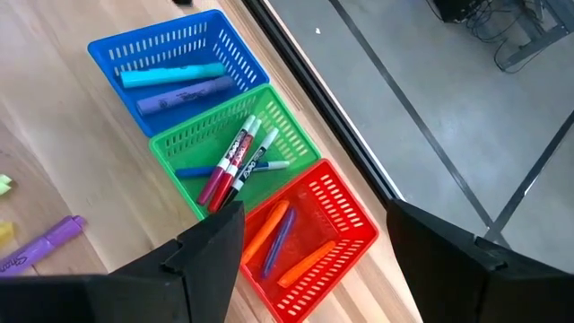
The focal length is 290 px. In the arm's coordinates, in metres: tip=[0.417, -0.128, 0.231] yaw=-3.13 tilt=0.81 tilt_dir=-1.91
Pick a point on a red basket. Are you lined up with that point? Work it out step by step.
Red basket: at (309, 238)
Where the gripper would land, going straight down: (227, 259)
Error right in the image ~ 0.099 m
Error up in the image ~ 0.029 m
Image right, in the arm's axes = (cos(yaw), sin(yaw)) = (cos(-3.13), sin(-3.13)) = (-1.000, -0.012)
Image up, in the arm's axes = (-sin(yaw), cos(yaw)) = (0.012, -1.000)
Move = error right * image right + error up * image up = 0.099 * (-1.000, -0.012) + 0.029 * (0.012, -1.000) = (-0.099, -0.030) m
Target = tip + move = (0.417, -0.128) + (-0.099, -0.030) = (0.318, -0.158) m
Distance to move = sqrt((-0.099)**2 + (-0.030)**2) = 0.103 m
Lined up (within 0.02 m)? 0.103 >= 0.02, so no
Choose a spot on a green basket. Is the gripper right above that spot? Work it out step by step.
Green basket: at (229, 148)
Where the gripper would land, going straight down: (227, 259)
Error right in the image ~ -0.013 m
Error up in the image ~ 0.121 m
Image right, in the arm's axes = (cos(yaw), sin(yaw)) = (cos(-3.13), sin(-3.13)) = (-1.000, -0.012)
Image up, in the arm's axes = (-sin(yaw), cos(yaw)) = (0.012, -1.000)
Move = error right * image right + error up * image up = -0.013 * (-1.000, -0.012) + 0.121 * (0.012, -1.000) = (0.014, -0.121) m
Target = tip + move = (0.417, -0.128) + (0.014, -0.121) = (0.431, -0.249) m
Distance to move = sqrt(0.014**2 + (-0.121)**2) = 0.122 m
Lined up (within 0.02 m)? 0.122 >= 0.02, so no
